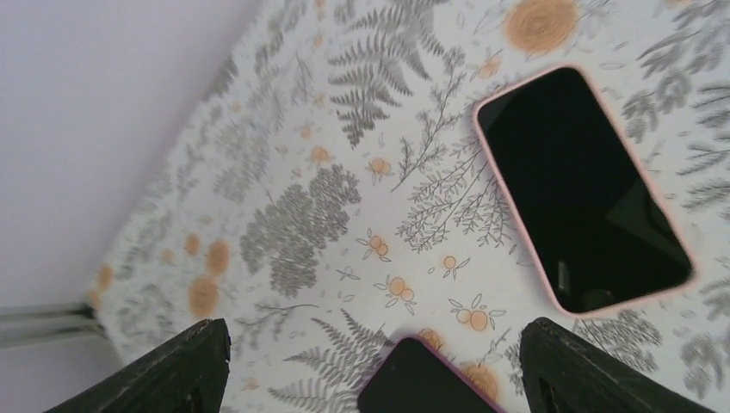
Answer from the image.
The camera's distance to the spot at (231, 40) comes out to 396 mm.
From the viewpoint of this photo, the spot at (190, 85) is 392 mm away.
The spot at (214, 341) appears at a camera distance of 88 mm.
The depth gap between the spot at (675, 227) and the farther spot at (327, 266) is 100 mm.
The spot at (417, 61) lies at roughly 296 mm from the camera.
The photo places the spot at (375, 368) at a depth of 270 mm.
